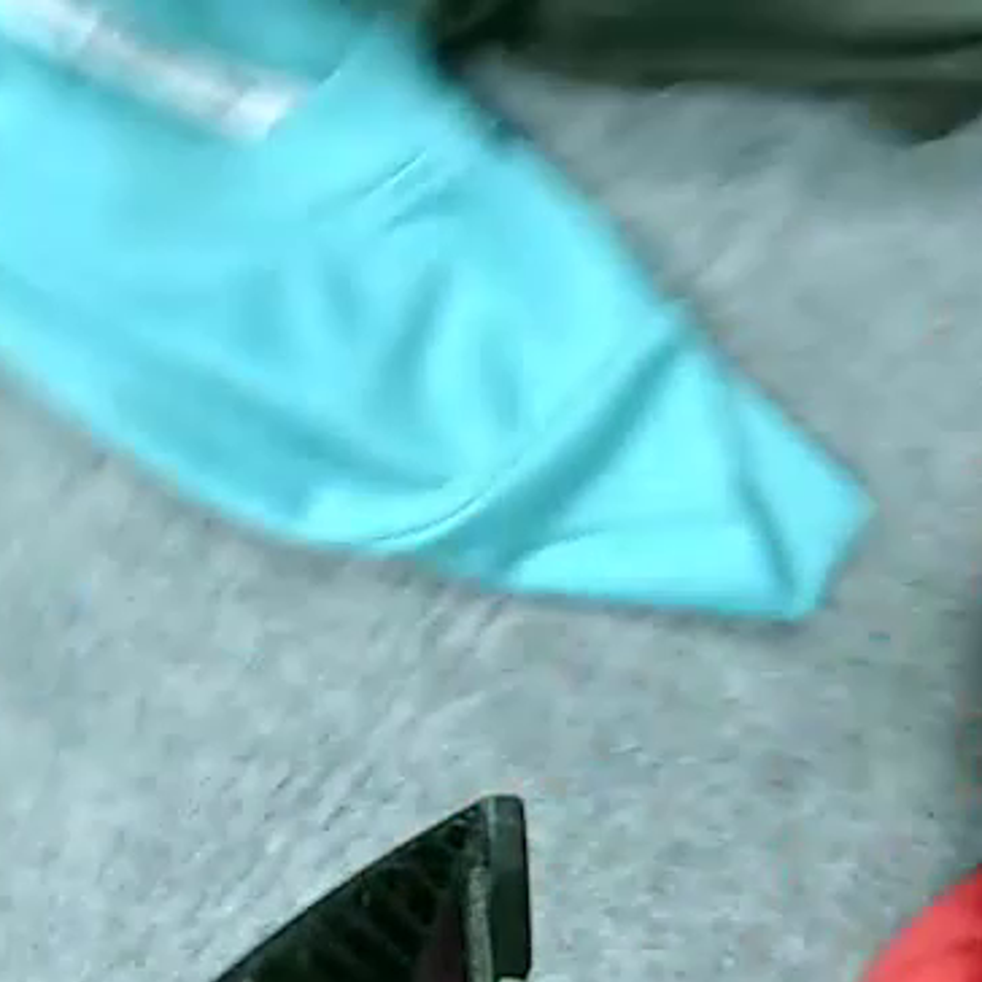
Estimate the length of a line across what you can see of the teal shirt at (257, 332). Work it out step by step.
Physical span ~ 8.4 cm
Endpoints: (153, 467), (446, 90)
Span in pixels = sqrt((446 - 153)**2 + (467 - 90)**2) = 477 px
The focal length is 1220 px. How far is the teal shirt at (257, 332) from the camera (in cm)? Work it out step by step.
Depth = focal length * physical span / span in pixels = 1220 * 8.4 / 477 = 21.5 cm
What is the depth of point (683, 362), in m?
0.226
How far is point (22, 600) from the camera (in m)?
0.249
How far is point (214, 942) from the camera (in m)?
0.265
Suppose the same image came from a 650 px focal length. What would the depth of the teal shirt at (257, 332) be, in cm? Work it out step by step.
Depth = focal length * physical span / span in pixels = 650 * 8.4 / 477 = 11.4 cm
